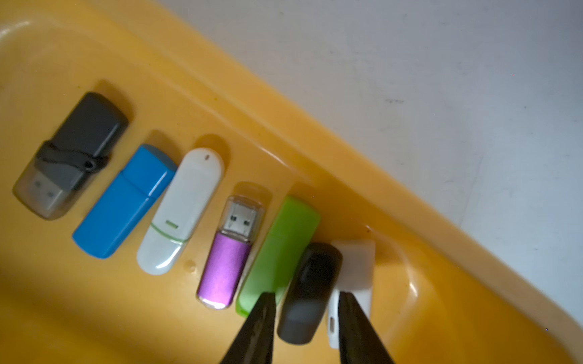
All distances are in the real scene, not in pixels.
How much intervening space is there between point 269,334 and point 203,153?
0.236 feet

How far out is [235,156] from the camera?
0.10m

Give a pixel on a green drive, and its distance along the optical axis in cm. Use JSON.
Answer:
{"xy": [284, 237], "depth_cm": 10.3}

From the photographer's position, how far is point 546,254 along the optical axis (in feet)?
0.37

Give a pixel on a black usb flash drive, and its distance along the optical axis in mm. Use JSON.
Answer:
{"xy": [310, 279], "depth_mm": 101}

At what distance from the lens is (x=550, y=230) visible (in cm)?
11.1

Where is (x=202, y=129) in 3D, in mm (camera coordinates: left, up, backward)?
(39, 22, -101)

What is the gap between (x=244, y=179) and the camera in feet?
0.35

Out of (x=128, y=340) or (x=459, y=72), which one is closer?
(x=459, y=72)

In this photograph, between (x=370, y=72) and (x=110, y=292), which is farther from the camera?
(x=110, y=292)

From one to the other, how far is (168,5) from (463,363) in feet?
0.60

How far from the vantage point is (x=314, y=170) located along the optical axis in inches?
4.10

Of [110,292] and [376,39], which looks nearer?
[376,39]

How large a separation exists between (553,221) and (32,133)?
0.25 metres

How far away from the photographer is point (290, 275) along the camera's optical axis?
0.11 m

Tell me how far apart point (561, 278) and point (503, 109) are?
9.5 centimetres

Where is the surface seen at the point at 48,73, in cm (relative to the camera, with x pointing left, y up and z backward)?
(10.0, 4.2, -9.6)

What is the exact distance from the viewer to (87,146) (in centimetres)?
9.4

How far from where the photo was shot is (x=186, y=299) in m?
0.12
